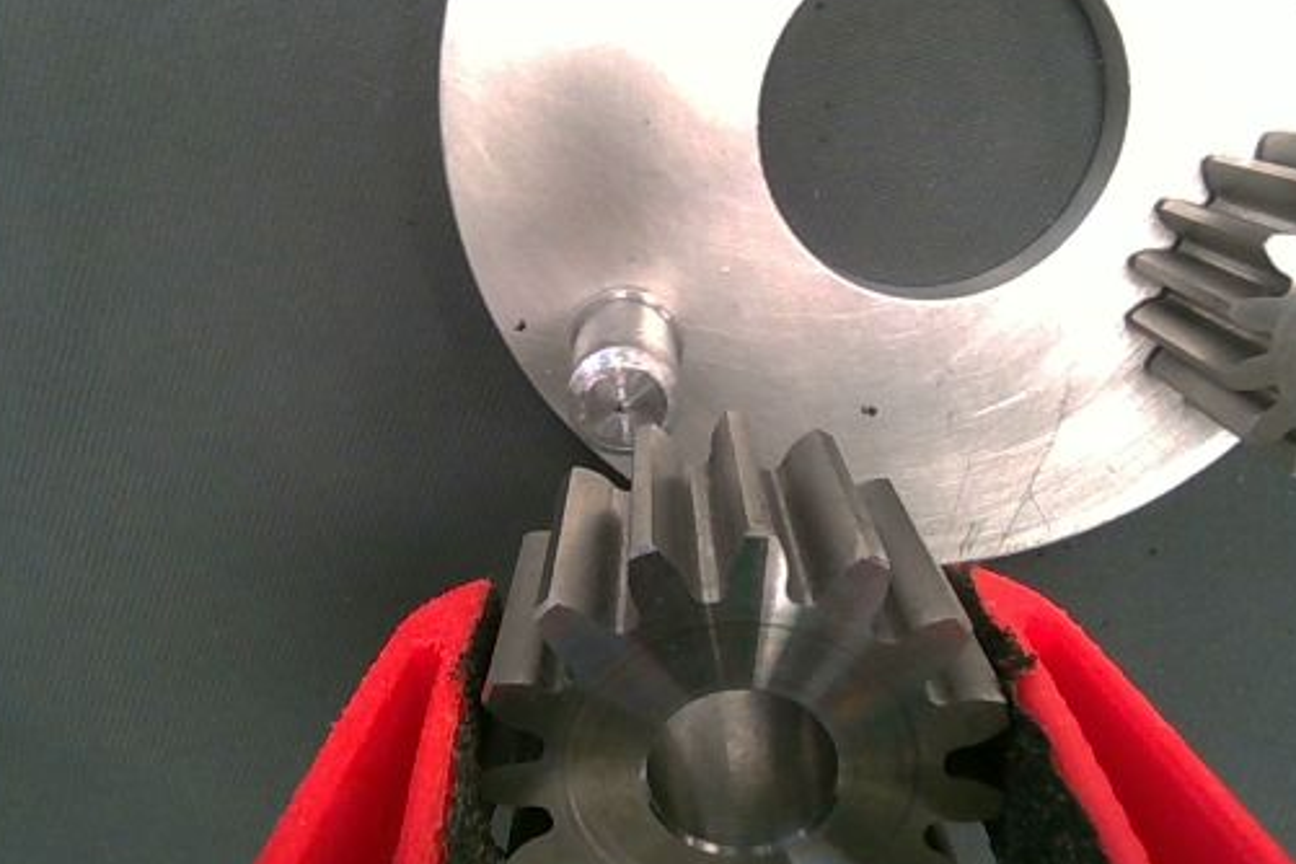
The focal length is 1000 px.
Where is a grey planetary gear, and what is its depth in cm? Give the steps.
Location: (743, 671)
Opposite edges: (485, 693), (999, 693)
Size in the image = 999 − 485 = 514 px
Physical size ≈ 4.0 cm
Depth = focal length × physical size ÷ size in the image = 1000 × 4.0 ÷ 514 = 7.8 cm
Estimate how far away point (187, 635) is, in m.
0.159
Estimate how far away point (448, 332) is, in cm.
14.4
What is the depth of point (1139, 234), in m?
0.133
